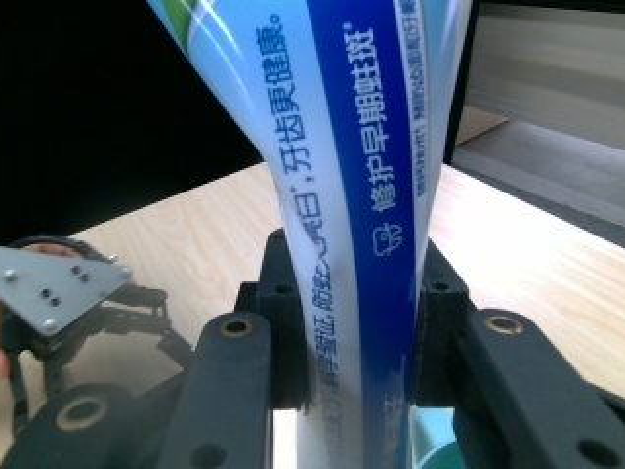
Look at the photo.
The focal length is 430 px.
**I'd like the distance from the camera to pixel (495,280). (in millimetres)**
Depth: 398 millimeters.

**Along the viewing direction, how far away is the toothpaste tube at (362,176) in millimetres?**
60 millimeters or so.

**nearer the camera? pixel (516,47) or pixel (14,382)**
Pixel (14,382) is closer.

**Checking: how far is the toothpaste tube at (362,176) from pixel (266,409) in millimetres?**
It comes to 34 millimeters.

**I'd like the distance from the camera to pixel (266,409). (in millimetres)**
55 millimeters.

